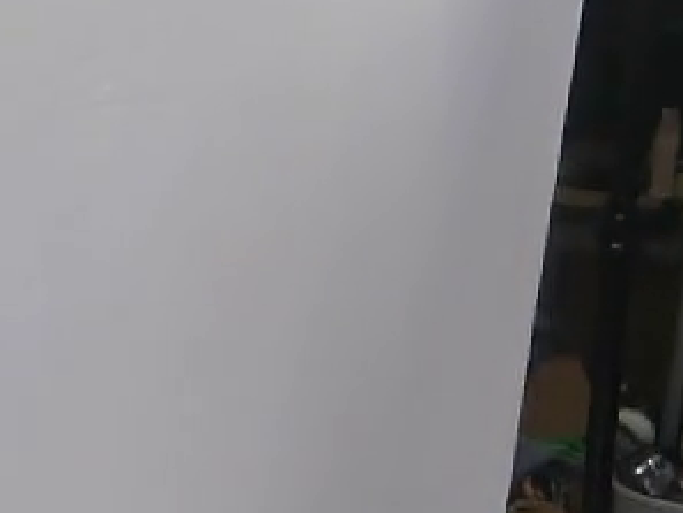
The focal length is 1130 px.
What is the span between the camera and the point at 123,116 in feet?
2.112

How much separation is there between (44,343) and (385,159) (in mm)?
232

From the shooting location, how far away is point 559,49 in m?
0.694

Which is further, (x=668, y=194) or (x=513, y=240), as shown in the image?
(x=668, y=194)

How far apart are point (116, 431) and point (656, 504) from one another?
2.642 m

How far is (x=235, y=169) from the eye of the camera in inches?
26.24

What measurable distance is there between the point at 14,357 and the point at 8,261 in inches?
2.35

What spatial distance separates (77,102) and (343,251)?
184 mm

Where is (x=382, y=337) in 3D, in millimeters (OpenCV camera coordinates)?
(25, 50, 711)

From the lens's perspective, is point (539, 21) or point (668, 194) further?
point (668, 194)

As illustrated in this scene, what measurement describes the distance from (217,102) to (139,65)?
0.164ft

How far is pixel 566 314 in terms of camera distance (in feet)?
12.072

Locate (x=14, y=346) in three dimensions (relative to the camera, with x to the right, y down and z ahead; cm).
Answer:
(-19.4, 5.3, 66.3)

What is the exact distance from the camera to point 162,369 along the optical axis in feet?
2.254

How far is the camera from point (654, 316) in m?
3.850

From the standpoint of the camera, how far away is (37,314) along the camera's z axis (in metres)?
0.661

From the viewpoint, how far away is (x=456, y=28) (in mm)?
679

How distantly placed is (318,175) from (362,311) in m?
0.090

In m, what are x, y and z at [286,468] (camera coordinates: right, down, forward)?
(-0.035, 0.133, 0.720)

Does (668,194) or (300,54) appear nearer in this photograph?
(300,54)

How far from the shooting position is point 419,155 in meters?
0.689
